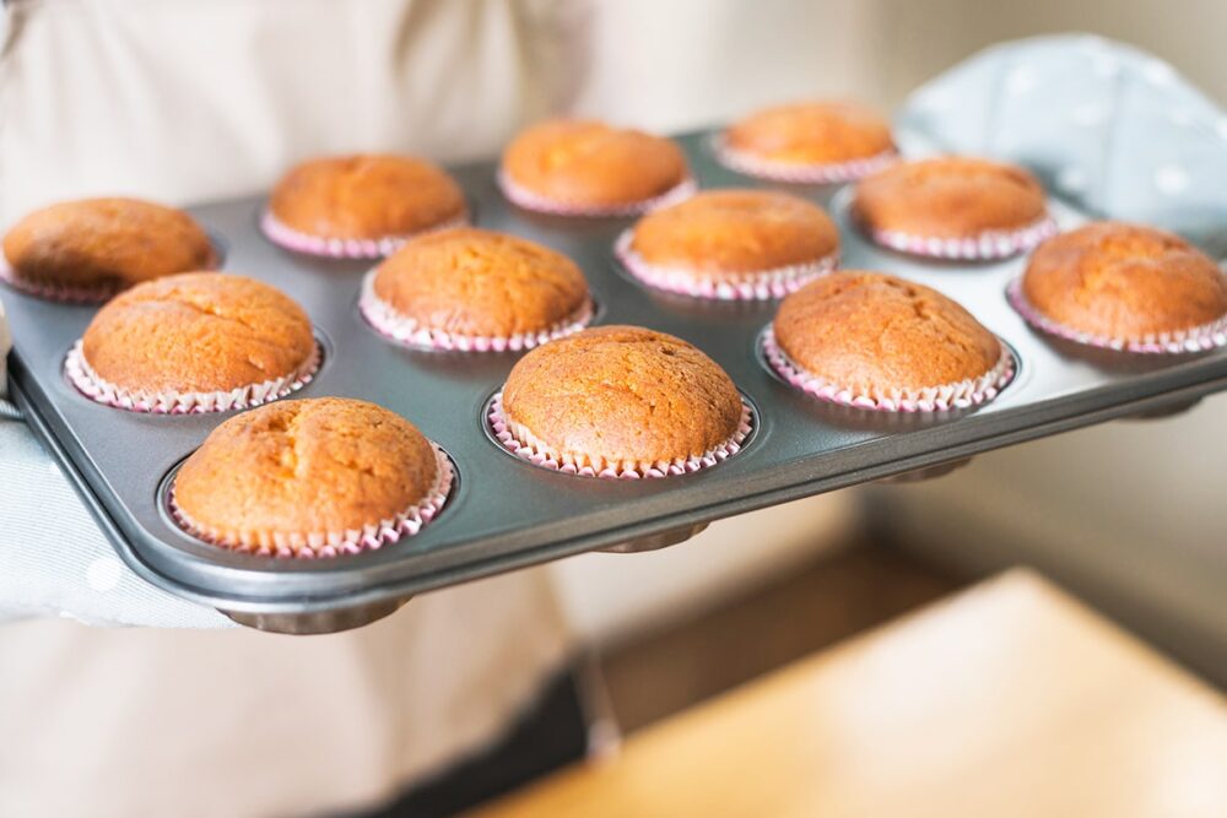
[request] What's the real length of the muffin at [311, 481], longest dimension? Roughly is fine.
[reply] 3 inches
[request] Depth estimate for the muffin at [311, 481], please. Roughly is fine.
[reply] 20 inches
[request] Distance of the paper cupcake liner at [329, 537] from the lens? Roughly is fine.
[reply] 19 inches
